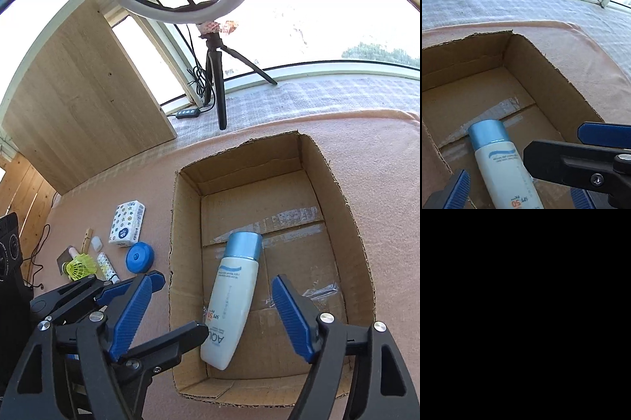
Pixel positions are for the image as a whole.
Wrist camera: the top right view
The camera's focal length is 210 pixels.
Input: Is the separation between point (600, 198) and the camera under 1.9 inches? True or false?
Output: false
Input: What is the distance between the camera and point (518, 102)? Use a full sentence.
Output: Point (518, 102) lies at roughly 279 millimeters from the camera.
